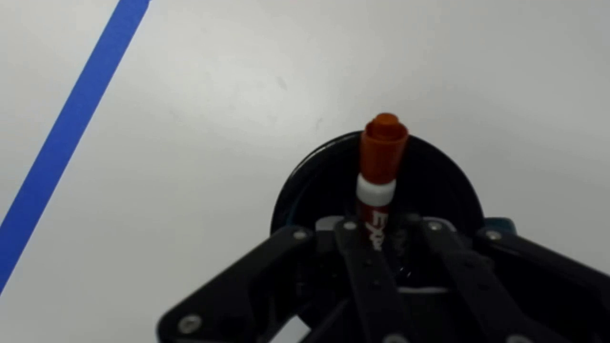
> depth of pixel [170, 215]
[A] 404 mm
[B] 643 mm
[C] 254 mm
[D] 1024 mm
[C]
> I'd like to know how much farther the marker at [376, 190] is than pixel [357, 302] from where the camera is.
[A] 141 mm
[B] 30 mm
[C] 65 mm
[C]
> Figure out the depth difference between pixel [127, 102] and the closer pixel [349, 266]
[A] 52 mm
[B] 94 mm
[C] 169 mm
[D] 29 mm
[C]
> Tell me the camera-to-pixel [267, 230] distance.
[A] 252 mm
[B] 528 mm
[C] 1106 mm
[A]
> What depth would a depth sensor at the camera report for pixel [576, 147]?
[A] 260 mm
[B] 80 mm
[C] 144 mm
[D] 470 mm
[A]
